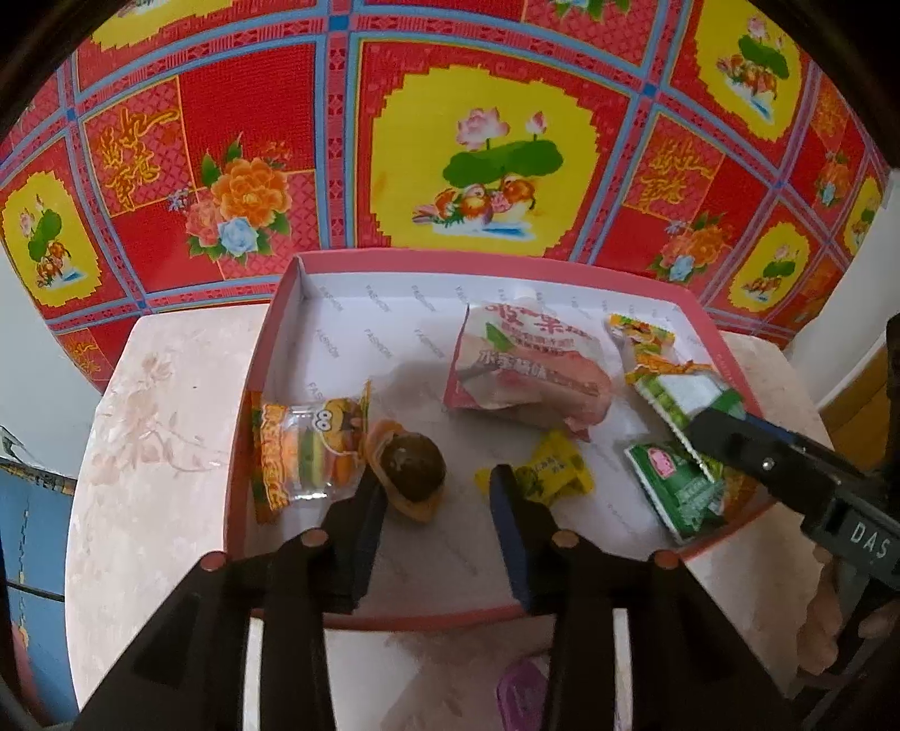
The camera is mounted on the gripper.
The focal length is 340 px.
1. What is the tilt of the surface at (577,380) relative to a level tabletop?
2 deg
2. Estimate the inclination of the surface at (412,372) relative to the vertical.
90 deg
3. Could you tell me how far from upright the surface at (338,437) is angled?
83 deg
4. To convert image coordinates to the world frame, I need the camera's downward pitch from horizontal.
52 deg
